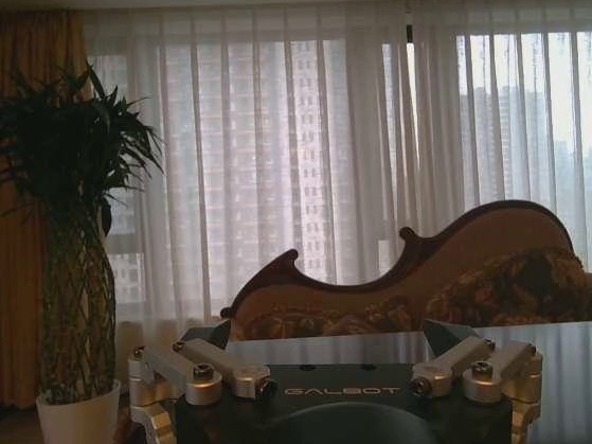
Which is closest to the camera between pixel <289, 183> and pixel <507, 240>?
pixel <507, 240>
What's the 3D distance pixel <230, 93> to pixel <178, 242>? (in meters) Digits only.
0.95
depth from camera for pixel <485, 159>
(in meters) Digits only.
2.58
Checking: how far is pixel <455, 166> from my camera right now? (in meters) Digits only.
2.58
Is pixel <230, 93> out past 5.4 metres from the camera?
no
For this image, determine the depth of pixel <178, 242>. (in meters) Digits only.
2.54
